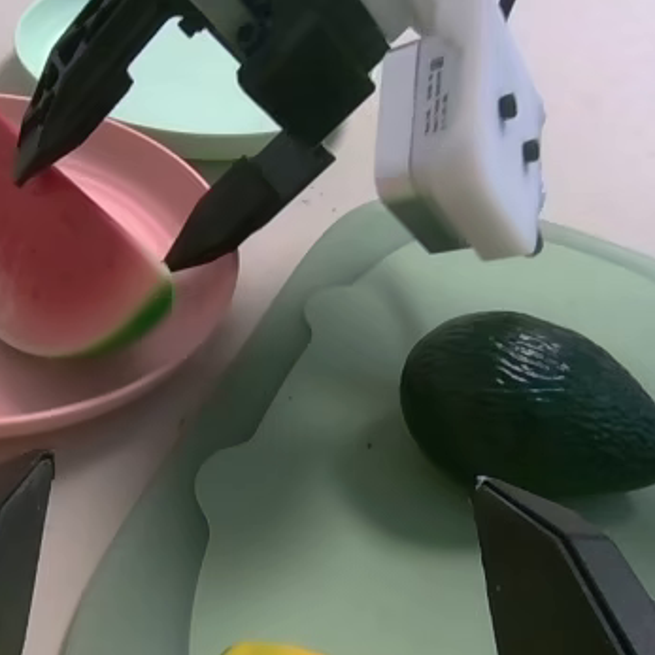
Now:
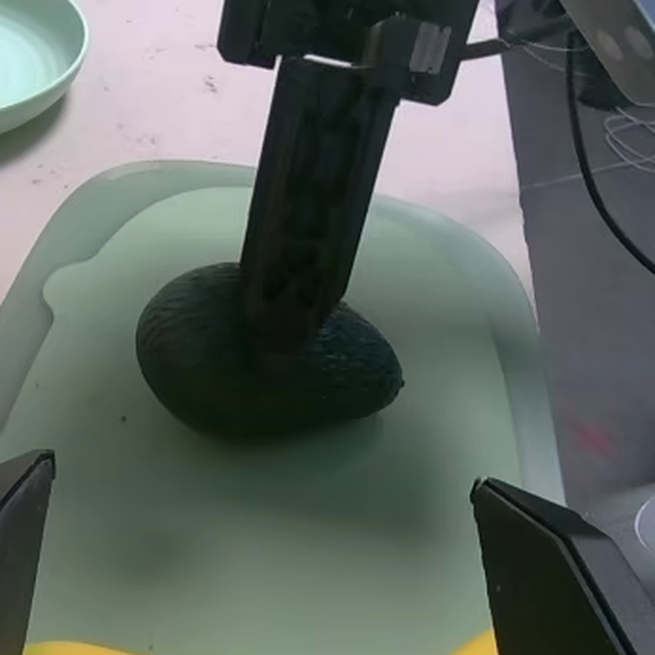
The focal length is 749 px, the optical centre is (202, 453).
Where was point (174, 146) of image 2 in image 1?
hidden
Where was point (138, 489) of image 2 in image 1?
[375, 518]
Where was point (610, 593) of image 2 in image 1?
on the gripper
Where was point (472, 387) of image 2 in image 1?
out of view
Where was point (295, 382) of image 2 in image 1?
[562, 444]
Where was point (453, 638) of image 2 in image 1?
out of view
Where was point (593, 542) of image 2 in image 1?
on the gripper
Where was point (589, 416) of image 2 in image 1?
out of view
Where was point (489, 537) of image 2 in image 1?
on the gripper
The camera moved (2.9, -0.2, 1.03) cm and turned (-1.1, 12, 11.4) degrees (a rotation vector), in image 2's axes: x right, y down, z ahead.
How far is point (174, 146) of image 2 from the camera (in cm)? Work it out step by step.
Same point in image 1: hidden, so can't triangulate
Depth ≈ 38.7 cm
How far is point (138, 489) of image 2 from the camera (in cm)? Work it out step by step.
Same point in image 1: (375, 518)
Lens distortion: small
Corrected for the turn = (375, 518) rotated by (1.1, -12, -11.4) degrees = (224, 483)
Shift in x = 224 - 138 = 86 px
Pixels from centre = 224 - 202 = 22 px
Depth = (focal length · move right - pixels from centre · move ahead) / shift = (749 · 2.9 - 22 · 1.03) / 86 = (2172.1 - 22.66) / 86 = 2149.44 / 86 = 25.0 cm
